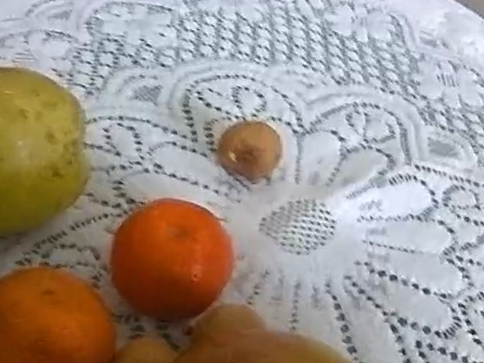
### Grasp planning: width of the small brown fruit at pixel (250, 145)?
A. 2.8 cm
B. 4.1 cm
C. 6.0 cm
A

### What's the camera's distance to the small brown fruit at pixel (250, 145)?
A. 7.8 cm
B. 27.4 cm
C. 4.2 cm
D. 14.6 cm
B

